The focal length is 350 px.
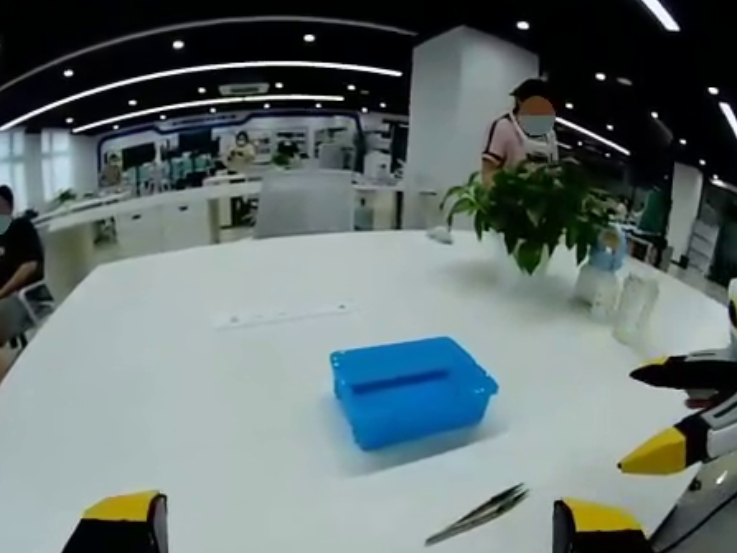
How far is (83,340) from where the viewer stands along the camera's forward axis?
48.6 centimetres

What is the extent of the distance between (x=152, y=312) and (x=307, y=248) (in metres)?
0.510

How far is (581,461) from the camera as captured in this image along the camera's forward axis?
12.02 inches

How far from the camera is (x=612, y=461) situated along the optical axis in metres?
0.298

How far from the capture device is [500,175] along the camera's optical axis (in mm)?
737

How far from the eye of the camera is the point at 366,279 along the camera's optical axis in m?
0.789

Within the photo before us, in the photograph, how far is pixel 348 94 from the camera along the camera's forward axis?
502.4 cm

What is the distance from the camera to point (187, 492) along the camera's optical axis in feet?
0.834

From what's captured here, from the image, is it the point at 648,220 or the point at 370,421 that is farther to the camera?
the point at 648,220

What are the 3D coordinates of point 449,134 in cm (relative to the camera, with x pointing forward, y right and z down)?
(274.0, 67.8, -122.1)

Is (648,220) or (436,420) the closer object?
(436,420)

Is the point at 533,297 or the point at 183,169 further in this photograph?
the point at 183,169

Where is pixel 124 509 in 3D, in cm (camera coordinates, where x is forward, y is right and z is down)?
(7.0, -7.7, 6.9)

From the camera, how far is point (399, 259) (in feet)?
3.092

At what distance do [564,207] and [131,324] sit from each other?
918 mm

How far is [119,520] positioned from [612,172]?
651.7cm

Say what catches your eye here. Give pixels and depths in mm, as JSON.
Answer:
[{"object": "tweezers", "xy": [477, 514], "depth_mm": 255}, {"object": "container", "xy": [411, 392], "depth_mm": 421}]

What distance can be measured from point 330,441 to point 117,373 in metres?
0.351
